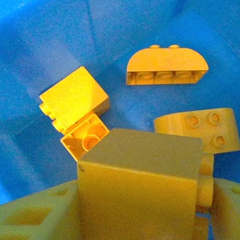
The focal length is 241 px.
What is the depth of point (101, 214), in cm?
7.9
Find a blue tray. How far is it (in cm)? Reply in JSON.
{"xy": [131, 2], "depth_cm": 16.1}
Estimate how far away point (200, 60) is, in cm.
18.9
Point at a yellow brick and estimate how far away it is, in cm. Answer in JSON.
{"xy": [138, 177], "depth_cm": 7.4}
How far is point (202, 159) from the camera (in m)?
0.088
